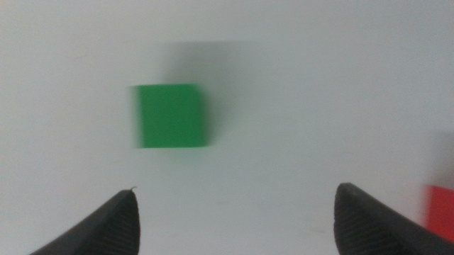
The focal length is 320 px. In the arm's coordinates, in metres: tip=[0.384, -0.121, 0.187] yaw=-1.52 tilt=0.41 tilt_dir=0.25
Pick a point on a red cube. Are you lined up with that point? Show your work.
Red cube: at (439, 212)
Spot straight below the gripper: (250, 163)
Offset right in the picture ~ 0.151 m
Offset up in the picture ~ -0.044 m
Picture right, in the arm's axes = (cos(yaw), sin(yaw)) = (cos(-1.52), sin(-1.52)) = (0.051, -0.999)
Picture up, in the arm's axes = (-sin(yaw), cos(yaw)) = (0.999, 0.051)
Move = offset right * picture right + offset up * picture up = 0.151 * (0.051, -0.999) + (-0.044) * (0.999, 0.051) = (-0.036, -0.153) m
Goal = tip + move = (0.384, -0.121) + (-0.036, -0.153) = (0.348, -0.274) m
Distance to move = sqrt((-0.036)**2 + (-0.153)**2) = 0.157 m
Lined up (within 0.02 m)? 0.157 >= 0.02, so no
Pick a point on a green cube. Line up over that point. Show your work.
Green cube: at (172, 115)
Spot straight below the gripper: (250, 163)
Offset right in the picture ~ -0.056 m
Offset up in the picture ~ 0.042 m
Picture right, in the arm's axes = (cos(yaw), sin(yaw)) = (cos(-1.52), sin(-1.52)) = (0.051, -0.999)
Picture up, in the arm's axes = (-sin(yaw), cos(yaw)) = (0.999, 0.051)
Move = offset right * picture right + offset up * picture up = -0.056 * (0.051, -0.999) + 0.042 * (0.999, 0.051) = (0.039, 0.058) m
Goal = tip + move = (0.384, -0.121) + (0.039, 0.058) = (0.423, -0.063) m
Distance to move = sqrt(0.039**2 + 0.058**2) = 0.070 m
Lined up already (within 0.02 m)? 0.070 >= 0.02, so no
